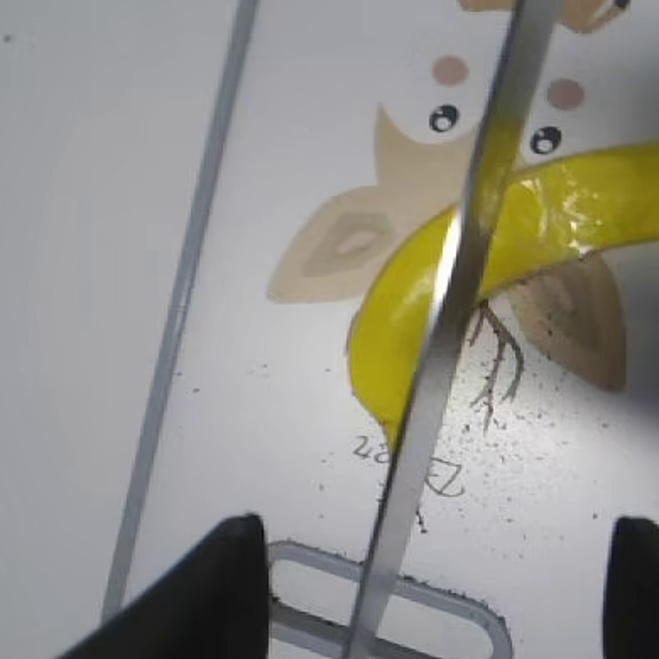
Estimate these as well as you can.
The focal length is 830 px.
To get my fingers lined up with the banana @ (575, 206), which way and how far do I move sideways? 46 millimetres right
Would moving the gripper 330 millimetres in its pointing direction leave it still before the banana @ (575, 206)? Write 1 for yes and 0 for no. 0
